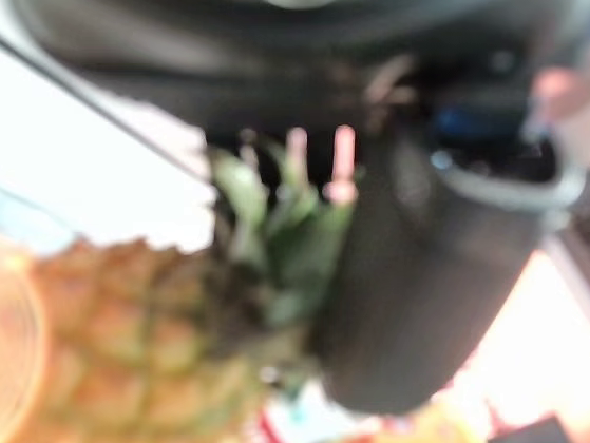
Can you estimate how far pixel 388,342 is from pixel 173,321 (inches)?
1.9 inches
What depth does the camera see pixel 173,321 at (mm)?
75 millimetres
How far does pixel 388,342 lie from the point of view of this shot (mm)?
59 millimetres
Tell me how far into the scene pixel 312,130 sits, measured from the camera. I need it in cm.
6.8 centimetres
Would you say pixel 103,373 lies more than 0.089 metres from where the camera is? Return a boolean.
False
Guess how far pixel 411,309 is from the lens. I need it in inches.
2.1 inches
